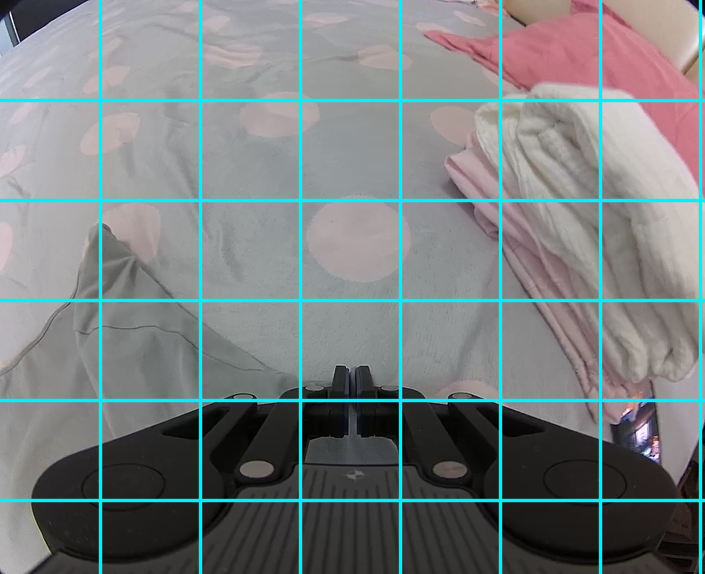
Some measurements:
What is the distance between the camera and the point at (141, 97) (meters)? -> 0.250 m.
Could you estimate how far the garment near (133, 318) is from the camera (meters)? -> 0.164 m.
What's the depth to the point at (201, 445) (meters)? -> 0.064 m.
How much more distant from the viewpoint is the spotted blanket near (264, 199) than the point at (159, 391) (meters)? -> 0.064 m.
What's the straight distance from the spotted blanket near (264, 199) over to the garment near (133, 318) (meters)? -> 0.120 m.
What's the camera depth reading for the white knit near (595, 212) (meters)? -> 0.152 m.
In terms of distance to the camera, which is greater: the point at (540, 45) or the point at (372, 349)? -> The point at (540, 45).
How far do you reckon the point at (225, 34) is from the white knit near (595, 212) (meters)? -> 0.468 m.
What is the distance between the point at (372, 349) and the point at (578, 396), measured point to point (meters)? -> 0.166 m.
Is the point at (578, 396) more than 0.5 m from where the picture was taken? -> Nope.
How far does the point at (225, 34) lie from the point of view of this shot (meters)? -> 0.314 m.
